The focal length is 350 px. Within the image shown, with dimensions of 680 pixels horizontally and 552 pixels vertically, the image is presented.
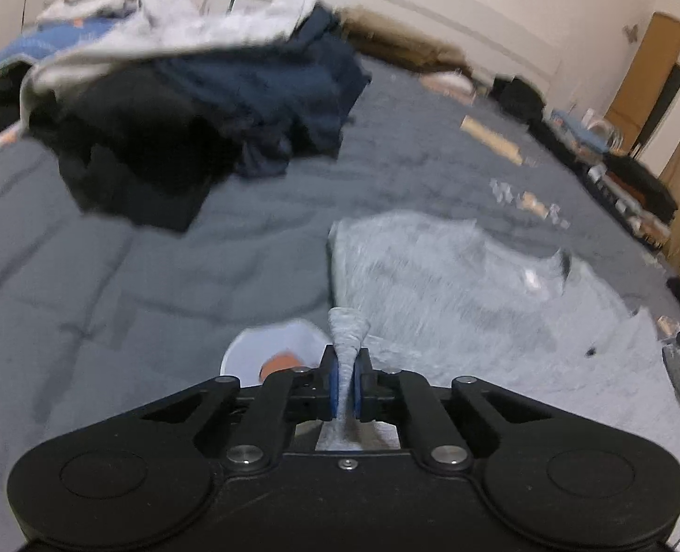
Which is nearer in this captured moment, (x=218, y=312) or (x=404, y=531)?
(x=404, y=531)

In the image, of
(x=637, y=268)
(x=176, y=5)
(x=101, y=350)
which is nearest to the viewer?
(x=101, y=350)

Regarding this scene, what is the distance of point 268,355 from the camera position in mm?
186

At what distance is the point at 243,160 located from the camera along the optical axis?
0.963 feet

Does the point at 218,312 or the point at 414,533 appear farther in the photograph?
the point at 218,312

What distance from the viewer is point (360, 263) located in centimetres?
22.4

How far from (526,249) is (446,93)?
3.261ft

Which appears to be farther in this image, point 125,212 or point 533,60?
point 533,60

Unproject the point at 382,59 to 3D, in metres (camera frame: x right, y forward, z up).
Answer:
(0.164, 1.166, 0.843)

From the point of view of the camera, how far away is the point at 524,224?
46.0 cm

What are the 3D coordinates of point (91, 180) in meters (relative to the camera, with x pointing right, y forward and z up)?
(-0.179, 0.198, 0.068)

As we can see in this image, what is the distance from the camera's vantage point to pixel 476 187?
489mm

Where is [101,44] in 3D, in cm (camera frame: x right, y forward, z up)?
(-23.1, 21.9, 22.0)

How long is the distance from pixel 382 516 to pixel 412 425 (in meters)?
0.029

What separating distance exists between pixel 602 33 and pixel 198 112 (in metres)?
2.387

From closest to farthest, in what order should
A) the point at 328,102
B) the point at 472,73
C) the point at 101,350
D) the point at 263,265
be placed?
the point at 101,350, the point at 263,265, the point at 328,102, the point at 472,73

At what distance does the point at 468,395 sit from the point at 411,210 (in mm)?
292

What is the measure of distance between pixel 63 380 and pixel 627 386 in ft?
1.457

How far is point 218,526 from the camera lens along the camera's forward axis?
0.137 feet

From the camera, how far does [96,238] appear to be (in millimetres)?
197

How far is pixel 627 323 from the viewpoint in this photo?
315mm

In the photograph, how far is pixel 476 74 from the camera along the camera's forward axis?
58.31 inches

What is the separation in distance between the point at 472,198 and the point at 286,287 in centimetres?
33.4
